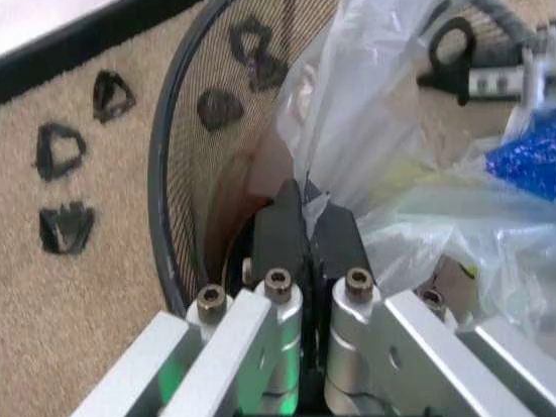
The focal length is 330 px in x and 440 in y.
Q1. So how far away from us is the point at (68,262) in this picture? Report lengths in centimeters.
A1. approx. 39.6 cm

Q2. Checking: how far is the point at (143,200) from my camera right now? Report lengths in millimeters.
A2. approx. 430 mm

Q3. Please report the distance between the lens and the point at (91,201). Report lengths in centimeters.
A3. approx. 42.1 cm

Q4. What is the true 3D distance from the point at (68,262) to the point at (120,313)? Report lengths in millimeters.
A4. approx. 84 mm

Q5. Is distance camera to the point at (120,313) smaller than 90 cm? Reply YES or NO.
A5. YES

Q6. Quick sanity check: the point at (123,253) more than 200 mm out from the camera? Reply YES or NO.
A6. YES

